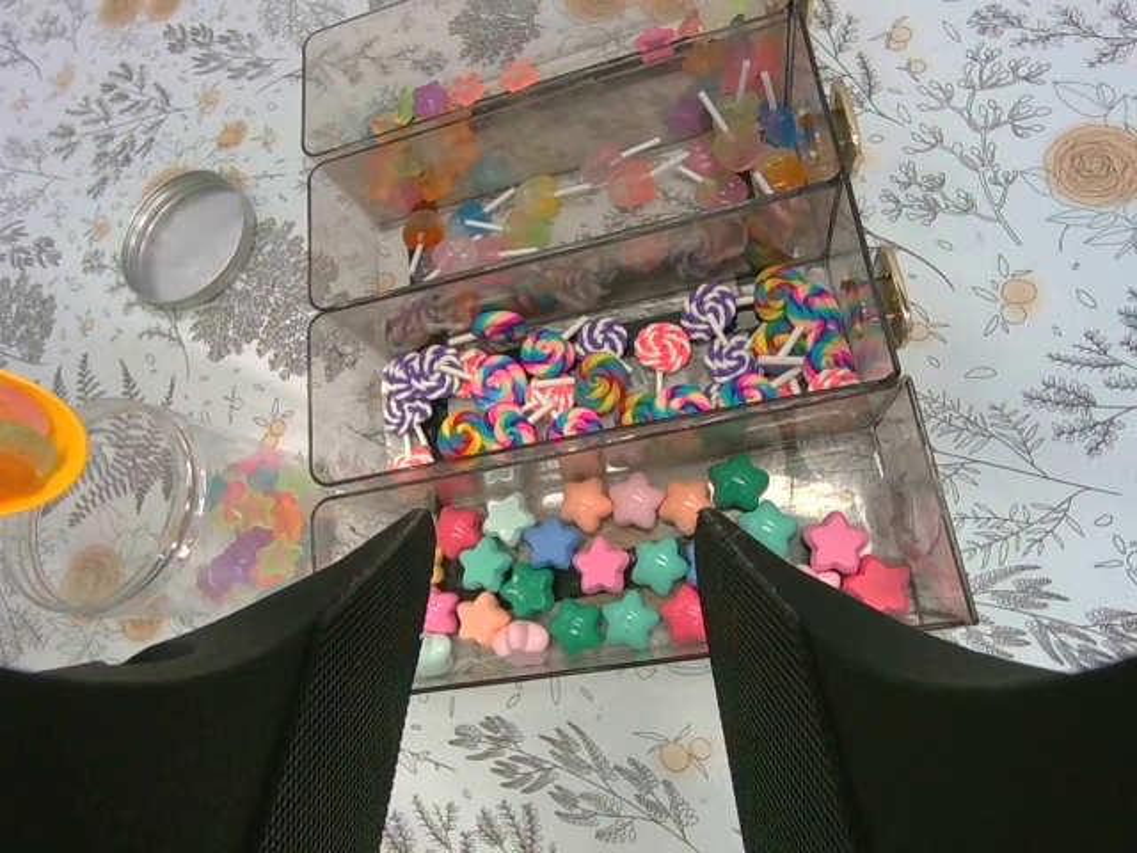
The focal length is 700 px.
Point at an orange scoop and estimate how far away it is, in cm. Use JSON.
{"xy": [41, 430], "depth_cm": 24.3}
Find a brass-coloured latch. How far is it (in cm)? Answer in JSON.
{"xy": [885, 265], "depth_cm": 26.4}
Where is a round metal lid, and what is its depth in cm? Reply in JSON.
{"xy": [187, 247], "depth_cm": 41.6}
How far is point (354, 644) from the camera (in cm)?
9.6
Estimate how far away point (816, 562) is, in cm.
26.7
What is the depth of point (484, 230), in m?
0.35
